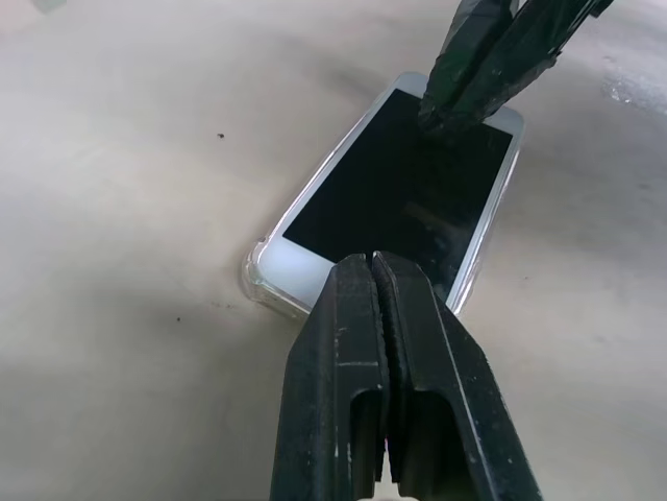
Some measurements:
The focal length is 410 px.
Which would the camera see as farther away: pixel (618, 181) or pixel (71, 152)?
pixel (618, 181)
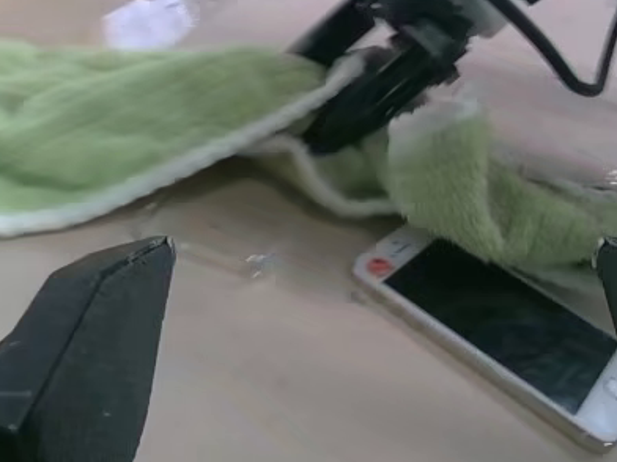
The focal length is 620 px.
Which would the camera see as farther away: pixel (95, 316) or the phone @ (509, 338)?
the phone @ (509, 338)
